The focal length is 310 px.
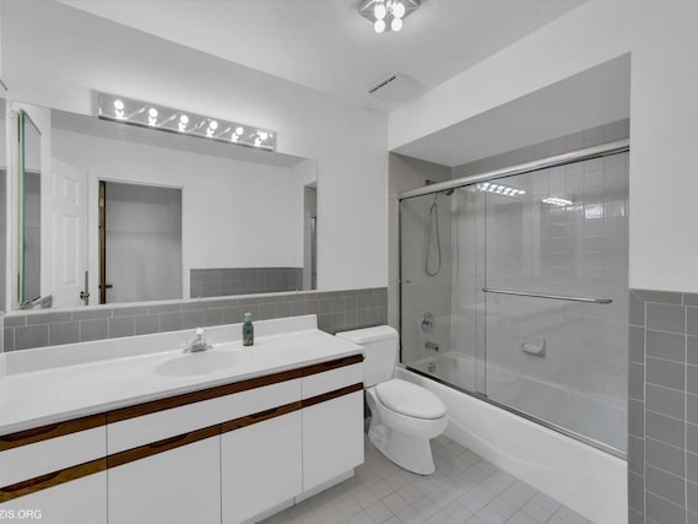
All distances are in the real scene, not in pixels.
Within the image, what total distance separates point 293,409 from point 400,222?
5.74 feet

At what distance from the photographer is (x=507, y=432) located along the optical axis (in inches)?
76.4

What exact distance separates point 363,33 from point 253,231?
128 cm

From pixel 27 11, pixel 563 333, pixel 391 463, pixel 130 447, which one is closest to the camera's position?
pixel 130 447

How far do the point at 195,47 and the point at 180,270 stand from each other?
1.27m

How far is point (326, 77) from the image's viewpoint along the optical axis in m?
2.05

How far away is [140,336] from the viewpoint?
1593 millimetres

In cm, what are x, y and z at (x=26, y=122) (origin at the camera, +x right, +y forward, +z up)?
(-145, 137, 63)

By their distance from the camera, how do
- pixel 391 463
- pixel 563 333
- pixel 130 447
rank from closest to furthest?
1. pixel 130 447
2. pixel 391 463
3. pixel 563 333

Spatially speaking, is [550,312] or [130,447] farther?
[550,312]

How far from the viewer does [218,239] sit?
1.87 m

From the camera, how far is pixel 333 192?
7.54ft

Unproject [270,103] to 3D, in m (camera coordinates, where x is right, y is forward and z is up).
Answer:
(-0.52, 2.03, 1.04)

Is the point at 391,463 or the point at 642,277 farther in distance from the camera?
the point at 391,463

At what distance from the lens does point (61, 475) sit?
3.38ft

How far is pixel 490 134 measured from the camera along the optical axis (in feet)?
7.40

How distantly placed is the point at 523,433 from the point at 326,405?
1.20 metres

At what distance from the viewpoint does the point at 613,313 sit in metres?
2.20

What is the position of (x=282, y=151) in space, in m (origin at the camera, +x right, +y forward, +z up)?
(-0.45, 2.08, 0.74)

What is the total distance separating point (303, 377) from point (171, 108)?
162 centimetres

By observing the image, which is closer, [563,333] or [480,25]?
[480,25]

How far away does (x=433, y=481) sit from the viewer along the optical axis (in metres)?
1.83

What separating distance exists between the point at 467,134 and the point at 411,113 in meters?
0.45
